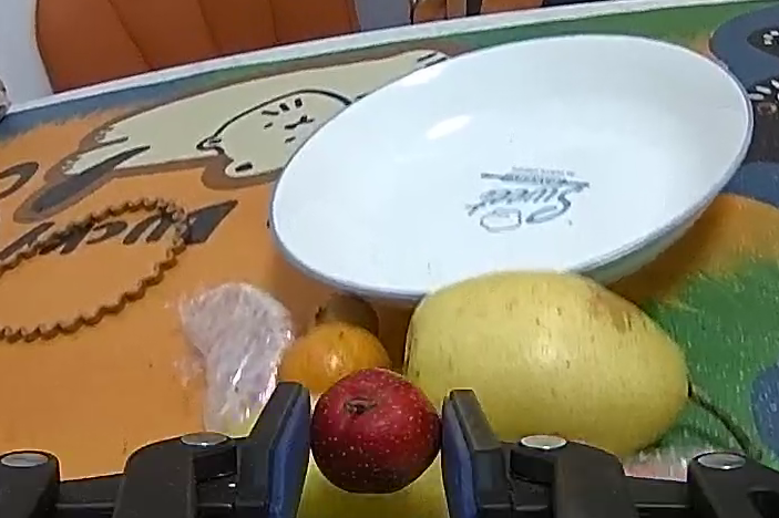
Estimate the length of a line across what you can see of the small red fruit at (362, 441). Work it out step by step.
Physical size ~ 2.1 cm
Endpoints: (324, 473), (420, 393)
Apparent size = sqrt((420 - 324)**2 + (473 - 393)**2) = 125 px
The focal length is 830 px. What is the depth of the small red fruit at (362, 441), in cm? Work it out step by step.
Distance = focal length * physical size / apparent size = 830 * 2.1 / 125 = 13.9 cm
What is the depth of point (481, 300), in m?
0.219
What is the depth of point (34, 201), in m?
0.557
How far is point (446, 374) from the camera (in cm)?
21.0
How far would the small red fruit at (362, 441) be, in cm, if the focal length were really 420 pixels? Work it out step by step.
Distance = focal length * physical size / apparent size = 420 * 2.1 / 125 = 7.1 cm
